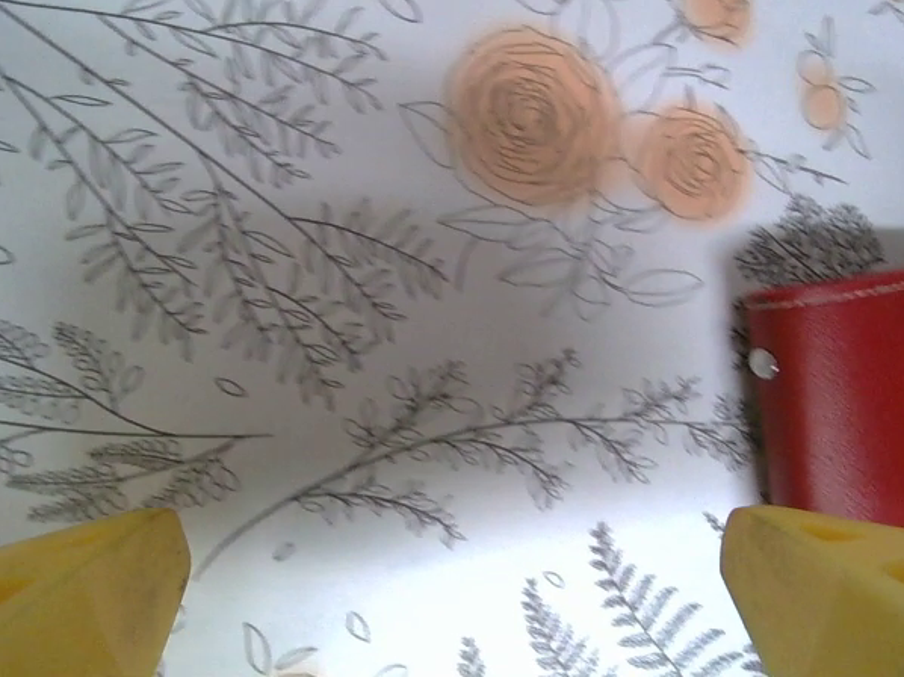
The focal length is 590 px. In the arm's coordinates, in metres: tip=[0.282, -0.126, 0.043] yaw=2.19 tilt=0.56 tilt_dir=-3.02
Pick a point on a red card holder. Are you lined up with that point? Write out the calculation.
Red card holder: at (847, 351)
Going straight down, the gripper lands at: (433, 486)
Error right in the picture: about 0.090 m
Error up in the picture: about 0.026 m
Picture right, in the arm's axes = (cos(yaw), sin(yaw)) = (cos(2.19), sin(2.19)) = (-0.580, 0.814)
Picture up, in the arm's axes = (-sin(yaw), cos(yaw)) = (-0.814, -0.580)
Move = error right * picture right + error up * picture up = 0.090 * (-0.580, 0.814) + 0.026 * (-0.814, -0.580) = (-0.073, 0.058) m
Target = tip + move = (0.282, -0.126) + (-0.073, 0.058) = (0.209, -0.068) m
Length of the move = sqrt((-0.073)^2 + 0.058^2) = 0.093 m
Lined up (within 0.02 m)? 0.093 >= 0.02, so no
